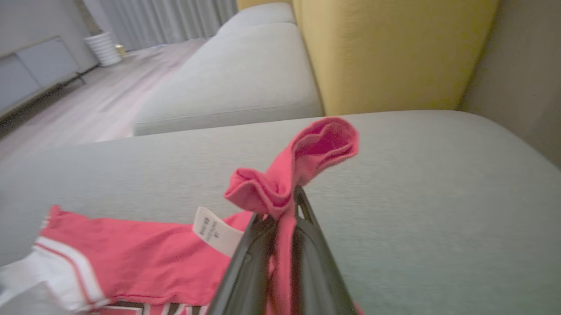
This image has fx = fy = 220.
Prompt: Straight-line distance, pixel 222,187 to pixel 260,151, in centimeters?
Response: 8.8 centimeters

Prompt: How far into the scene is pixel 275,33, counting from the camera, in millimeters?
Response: 1052 millimeters

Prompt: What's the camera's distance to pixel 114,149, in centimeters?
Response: 42.7 centimeters

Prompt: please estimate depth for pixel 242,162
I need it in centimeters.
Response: 32.6 centimeters

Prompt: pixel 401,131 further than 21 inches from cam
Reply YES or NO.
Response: NO

